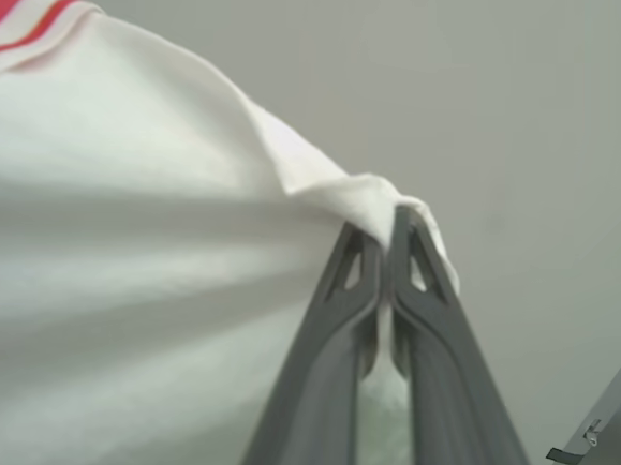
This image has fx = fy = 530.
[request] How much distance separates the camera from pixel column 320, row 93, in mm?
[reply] roughly 482 millimeters
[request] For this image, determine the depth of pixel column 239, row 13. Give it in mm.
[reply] roughly 465 millimeters
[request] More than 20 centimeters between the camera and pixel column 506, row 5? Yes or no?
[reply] yes
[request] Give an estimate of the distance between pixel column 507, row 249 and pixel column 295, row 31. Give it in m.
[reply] roughly 0.293 meters
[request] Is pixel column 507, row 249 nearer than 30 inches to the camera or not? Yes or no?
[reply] yes
